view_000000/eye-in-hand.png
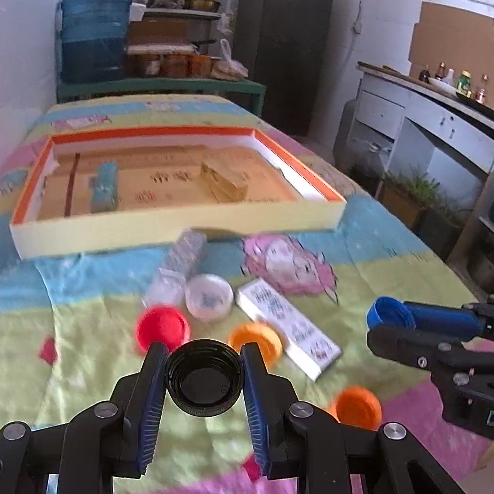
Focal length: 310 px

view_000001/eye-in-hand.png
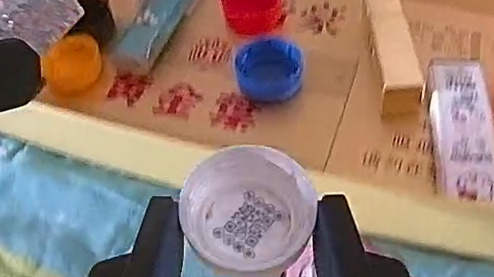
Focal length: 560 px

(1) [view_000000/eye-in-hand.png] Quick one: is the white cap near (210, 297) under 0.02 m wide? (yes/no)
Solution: No
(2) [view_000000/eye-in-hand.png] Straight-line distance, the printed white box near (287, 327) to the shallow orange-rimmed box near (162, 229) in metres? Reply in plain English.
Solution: Approximately 0.119 m.
